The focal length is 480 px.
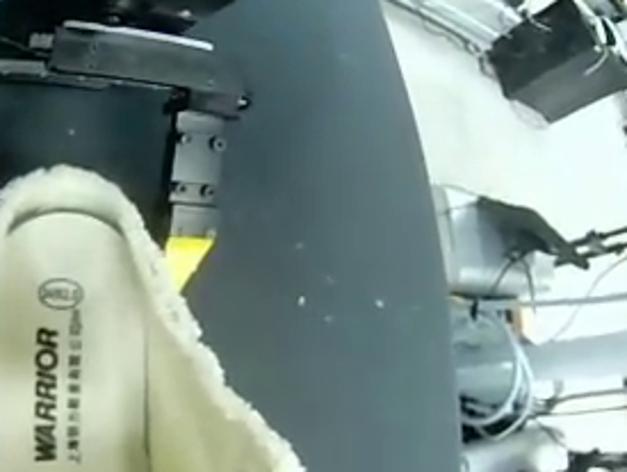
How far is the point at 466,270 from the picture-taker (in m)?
0.999

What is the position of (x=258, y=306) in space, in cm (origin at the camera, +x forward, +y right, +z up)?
(23.8, -2.7, -3.5)

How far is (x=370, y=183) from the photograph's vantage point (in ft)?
1.025

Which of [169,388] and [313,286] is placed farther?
[313,286]

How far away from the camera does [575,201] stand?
2222mm

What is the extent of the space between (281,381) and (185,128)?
5.10 inches

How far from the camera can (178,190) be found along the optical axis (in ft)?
0.612

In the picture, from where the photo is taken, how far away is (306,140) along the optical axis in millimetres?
294

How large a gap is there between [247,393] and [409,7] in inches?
74.74

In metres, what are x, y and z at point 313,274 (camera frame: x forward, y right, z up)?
(0.263, 0.000, -0.021)

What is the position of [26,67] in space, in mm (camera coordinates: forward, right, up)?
(149, -100, 69)

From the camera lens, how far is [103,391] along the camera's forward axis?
163 millimetres

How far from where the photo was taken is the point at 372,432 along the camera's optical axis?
0.254 m

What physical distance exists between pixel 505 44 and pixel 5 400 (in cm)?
227.6

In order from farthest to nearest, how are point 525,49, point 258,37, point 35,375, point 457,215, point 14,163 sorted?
point 525,49 → point 457,215 → point 258,37 → point 14,163 → point 35,375

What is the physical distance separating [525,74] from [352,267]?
79.28 inches

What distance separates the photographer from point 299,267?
260 millimetres

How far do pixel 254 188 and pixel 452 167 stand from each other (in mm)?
1511

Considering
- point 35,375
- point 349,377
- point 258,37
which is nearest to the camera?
point 35,375

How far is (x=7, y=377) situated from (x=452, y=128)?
1789 mm

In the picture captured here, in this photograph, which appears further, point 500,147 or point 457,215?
point 500,147

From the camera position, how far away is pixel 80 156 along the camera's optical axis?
0.213 m

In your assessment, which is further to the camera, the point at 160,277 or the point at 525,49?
the point at 525,49
